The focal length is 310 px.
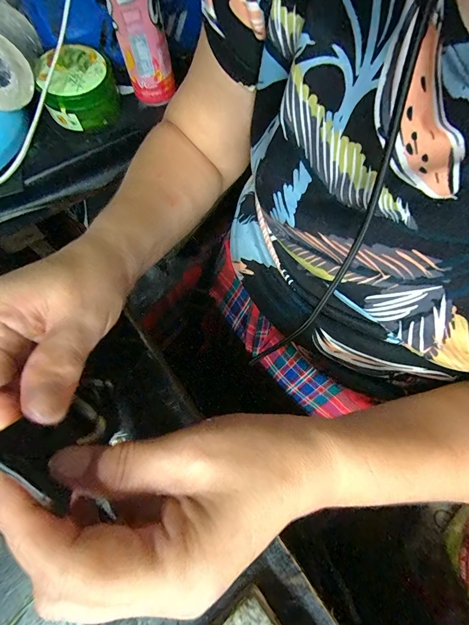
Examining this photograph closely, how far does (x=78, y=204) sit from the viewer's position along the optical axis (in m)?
0.48

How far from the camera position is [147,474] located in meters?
0.12

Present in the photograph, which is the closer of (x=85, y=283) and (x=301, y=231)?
(x=85, y=283)

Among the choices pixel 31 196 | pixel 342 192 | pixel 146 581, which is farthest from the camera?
pixel 31 196

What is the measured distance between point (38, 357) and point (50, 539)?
0.07 m

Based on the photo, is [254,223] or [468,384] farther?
[254,223]

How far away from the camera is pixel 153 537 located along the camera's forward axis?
10.4 centimetres

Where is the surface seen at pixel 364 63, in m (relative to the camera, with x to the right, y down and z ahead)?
(0.069, -0.132, 0.166)

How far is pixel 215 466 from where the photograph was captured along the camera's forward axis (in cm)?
11.9

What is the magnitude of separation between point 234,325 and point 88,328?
8.19 inches

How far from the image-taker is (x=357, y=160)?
0.622 feet

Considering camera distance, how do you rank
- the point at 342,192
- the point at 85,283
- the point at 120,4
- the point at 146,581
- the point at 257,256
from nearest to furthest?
the point at 146,581 → the point at 85,283 → the point at 342,192 → the point at 257,256 → the point at 120,4

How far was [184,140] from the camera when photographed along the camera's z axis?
0.920ft

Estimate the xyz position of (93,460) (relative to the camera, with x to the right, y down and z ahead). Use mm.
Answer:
(-56, 58, 123)

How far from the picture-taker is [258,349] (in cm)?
32.3

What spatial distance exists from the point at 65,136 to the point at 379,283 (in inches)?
18.68

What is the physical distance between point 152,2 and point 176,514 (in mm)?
522

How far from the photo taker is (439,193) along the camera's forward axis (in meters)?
0.16

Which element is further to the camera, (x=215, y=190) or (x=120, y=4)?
(x=120, y=4)

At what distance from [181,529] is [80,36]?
59.2 cm

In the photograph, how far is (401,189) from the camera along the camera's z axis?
171 mm

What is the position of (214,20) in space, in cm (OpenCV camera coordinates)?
(-1.3, -19.7, 21.0)

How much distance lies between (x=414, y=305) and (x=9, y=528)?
224mm
